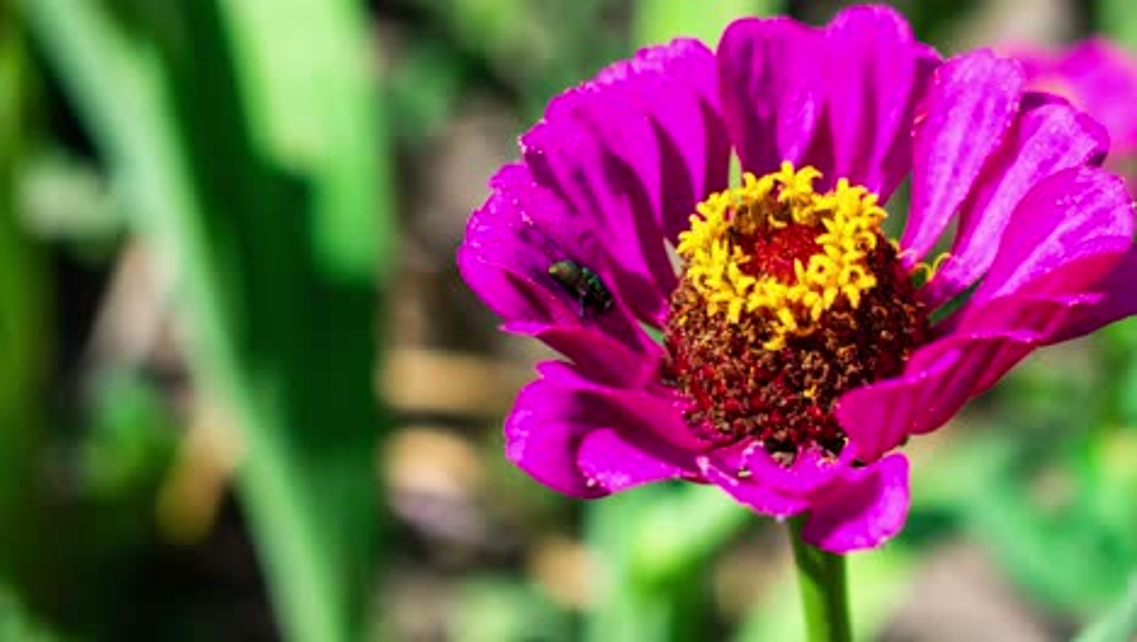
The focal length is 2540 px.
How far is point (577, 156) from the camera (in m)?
0.235
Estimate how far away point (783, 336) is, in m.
0.236
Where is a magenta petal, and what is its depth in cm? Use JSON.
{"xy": [637, 159], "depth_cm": 24.1}
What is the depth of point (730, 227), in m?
0.243
